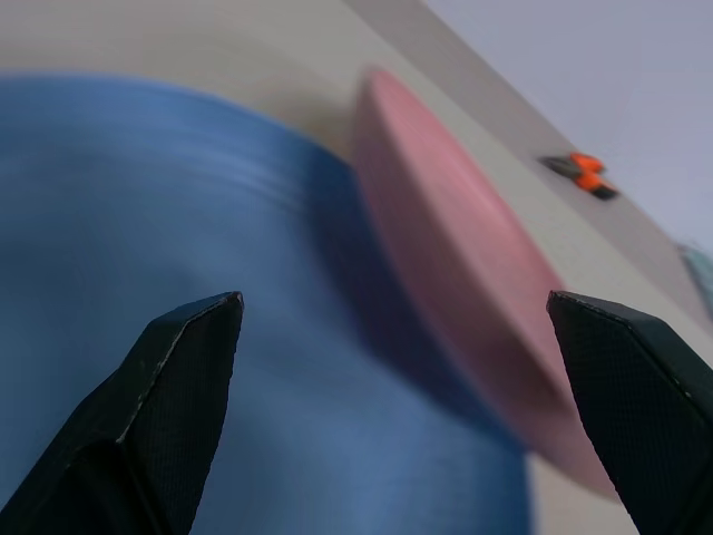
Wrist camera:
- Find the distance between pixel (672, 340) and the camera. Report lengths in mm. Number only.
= 71
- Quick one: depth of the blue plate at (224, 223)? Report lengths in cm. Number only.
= 14.6
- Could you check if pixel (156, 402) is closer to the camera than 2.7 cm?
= no
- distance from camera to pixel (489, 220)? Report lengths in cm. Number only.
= 25.5
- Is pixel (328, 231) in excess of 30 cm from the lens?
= no
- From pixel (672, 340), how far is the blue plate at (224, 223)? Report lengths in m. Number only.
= 0.124
